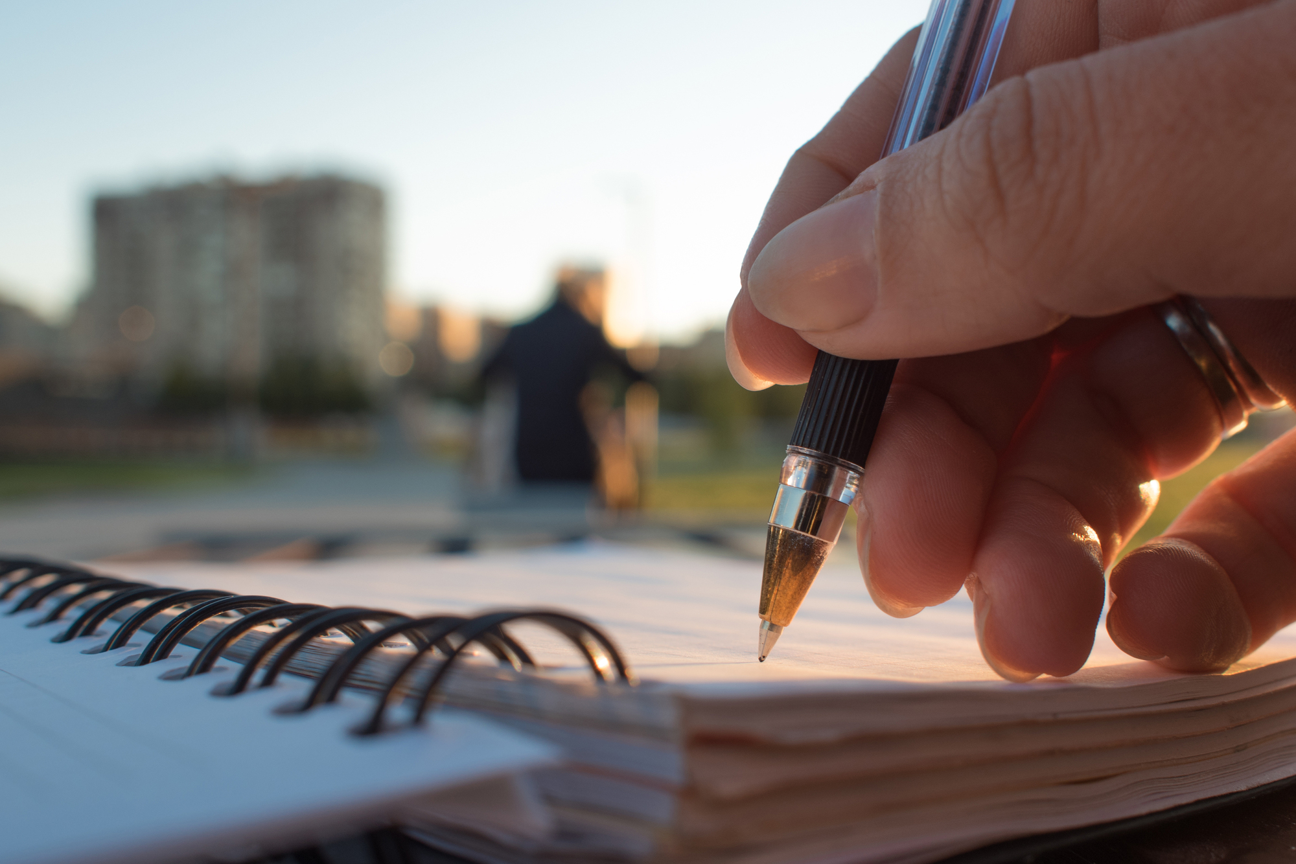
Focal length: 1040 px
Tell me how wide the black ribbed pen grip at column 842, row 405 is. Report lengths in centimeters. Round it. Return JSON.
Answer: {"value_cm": 1}
